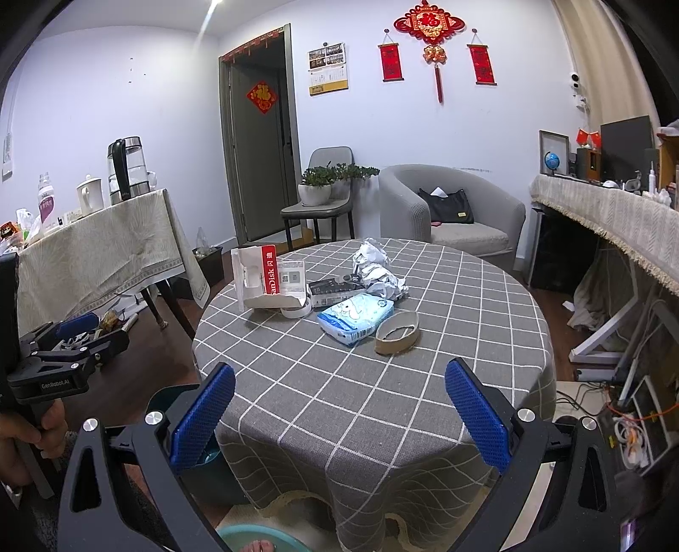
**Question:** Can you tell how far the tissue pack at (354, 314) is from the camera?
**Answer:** Approximately 28.8 cm

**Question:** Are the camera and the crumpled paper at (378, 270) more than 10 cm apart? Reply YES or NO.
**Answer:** YES

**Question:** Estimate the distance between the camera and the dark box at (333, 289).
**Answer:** Approximately 33.4 cm

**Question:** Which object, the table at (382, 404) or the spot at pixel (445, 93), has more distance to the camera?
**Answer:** The spot at pixel (445, 93)

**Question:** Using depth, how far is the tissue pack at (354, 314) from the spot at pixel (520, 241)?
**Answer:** Approximately 166.8 cm

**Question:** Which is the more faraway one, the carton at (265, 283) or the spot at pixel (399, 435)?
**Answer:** The carton at (265, 283)

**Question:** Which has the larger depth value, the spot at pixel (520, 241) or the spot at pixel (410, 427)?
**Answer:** The spot at pixel (520, 241)

